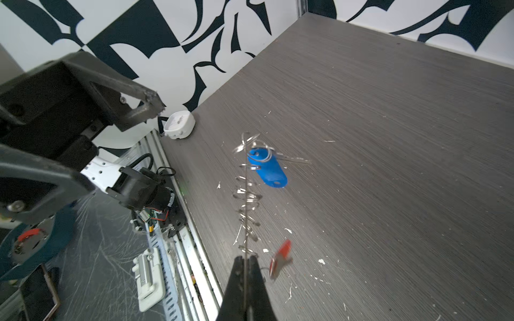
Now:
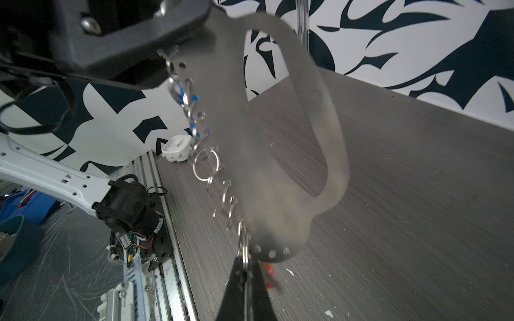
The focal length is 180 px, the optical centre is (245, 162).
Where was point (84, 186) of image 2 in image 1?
[100, 172]
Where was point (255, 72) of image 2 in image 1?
[248, 31]
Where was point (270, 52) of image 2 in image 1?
[263, 4]
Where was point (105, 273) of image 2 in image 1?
[133, 242]
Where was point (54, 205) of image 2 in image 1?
hidden
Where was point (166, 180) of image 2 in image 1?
[172, 158]
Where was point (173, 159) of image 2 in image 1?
[175, 136]
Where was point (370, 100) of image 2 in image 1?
[373, 52]
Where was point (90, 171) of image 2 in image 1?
[102, 155]
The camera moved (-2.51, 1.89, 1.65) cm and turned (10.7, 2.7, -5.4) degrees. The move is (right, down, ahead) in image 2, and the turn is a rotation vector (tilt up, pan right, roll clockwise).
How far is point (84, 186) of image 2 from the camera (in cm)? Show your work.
Match in image 1: (100, 172)
Lens distortion: small
Without the rotation = (100, 172) rotated by (-10.7, -2.7, 5.4) degrees = (80, 192)
Shift in y = 192 - 186 = 6 px, too small to triangulate
Depth by eye: about 34.1 cm
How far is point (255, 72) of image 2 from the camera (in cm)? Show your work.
Match in image 1: (248, 31)
Lens distortion: small, but non-square pixels can throw off triangulation
Depth by eye: about 72.8 cm
